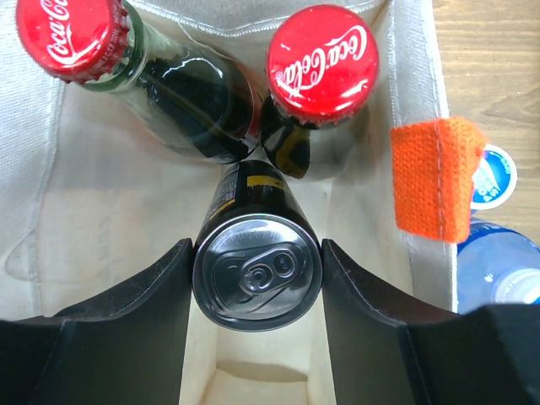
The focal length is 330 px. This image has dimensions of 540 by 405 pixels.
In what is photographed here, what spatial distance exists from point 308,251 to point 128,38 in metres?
0.093

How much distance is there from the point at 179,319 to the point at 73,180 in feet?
0.307

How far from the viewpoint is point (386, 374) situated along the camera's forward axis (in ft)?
0.206

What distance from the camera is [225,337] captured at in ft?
1.250

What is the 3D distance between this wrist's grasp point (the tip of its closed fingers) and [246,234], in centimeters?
2.2

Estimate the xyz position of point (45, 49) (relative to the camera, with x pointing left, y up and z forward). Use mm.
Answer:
(56, 39, 82)

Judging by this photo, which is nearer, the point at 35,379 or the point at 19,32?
the point at 35,379

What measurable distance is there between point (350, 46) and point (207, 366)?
1.214 feet

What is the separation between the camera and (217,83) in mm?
147

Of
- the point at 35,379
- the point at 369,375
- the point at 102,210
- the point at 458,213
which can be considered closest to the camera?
the point at 35,379

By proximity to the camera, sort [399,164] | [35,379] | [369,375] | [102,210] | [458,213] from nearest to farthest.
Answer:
1. [35,379]
2. [369,375]
3. [458,213]
4. [399,164]
5. [102,210]

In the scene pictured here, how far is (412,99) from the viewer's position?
10.9cm

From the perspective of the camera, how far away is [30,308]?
5.71 inches

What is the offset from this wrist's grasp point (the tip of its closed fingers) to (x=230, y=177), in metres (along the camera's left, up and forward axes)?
(0.017, 0.035, 0.039)

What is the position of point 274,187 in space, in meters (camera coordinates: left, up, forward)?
(-0.001, 0.008, 0.159)

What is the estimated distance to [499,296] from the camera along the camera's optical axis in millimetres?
167

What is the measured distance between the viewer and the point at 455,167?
0.096 m

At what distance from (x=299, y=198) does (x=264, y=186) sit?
20.5 centimetres

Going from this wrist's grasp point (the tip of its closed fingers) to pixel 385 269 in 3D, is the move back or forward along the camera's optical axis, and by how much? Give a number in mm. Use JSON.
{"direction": "forward", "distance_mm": 28}

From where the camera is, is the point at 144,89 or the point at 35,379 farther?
the point at 144,89

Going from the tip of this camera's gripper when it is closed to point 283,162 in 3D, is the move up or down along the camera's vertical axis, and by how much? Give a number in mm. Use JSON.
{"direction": "up", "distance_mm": 42}

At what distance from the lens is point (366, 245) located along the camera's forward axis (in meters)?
0.229

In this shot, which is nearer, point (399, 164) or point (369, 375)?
point (369, 375)

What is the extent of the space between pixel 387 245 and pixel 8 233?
0.166 meters

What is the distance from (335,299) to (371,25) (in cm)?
10.4

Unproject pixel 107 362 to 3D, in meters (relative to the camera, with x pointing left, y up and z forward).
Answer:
(0.032, -0.031, 0.064)

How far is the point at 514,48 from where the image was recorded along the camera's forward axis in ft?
1.079
